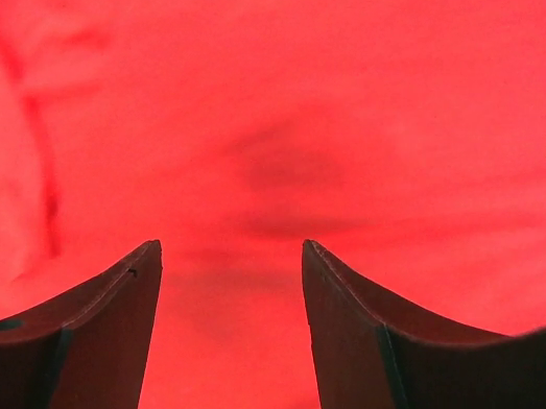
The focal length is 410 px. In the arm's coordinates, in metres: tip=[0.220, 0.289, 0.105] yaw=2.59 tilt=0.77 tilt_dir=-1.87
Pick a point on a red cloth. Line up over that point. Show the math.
Red cloth: at (230, 101)
Going straight down, the gripper lands at: (268, 211)
Offset right in the image ≈ -0.022 m
Offset up in the image ≈ 0.061 m
Image right, in the arm's axes = (cos(yaw), sin(yaw)) = (cos(2.59), sin(2.59)) = (-0.852, 0.524)
Image up, in the arm's axes = (-sin(yaw), cos(yaw)) = (-0.524, -0.852)
Move = offset right × image right + offset up × image up = -0.022 × (-0.852, 0.524) + 0.061 × (-0.524, -0.852) = (-0.013, -0.064) m
Goal = tip + move = (0.220, 0.289) + (-0.013, -0.064) = (0.207, 0.225) m
Distance to move = √((-0.013)² + (-0.064)²) = 0.065 m
Lined up to begin with (within 0.02 m)? 0.065 ≥ 0.02, so no
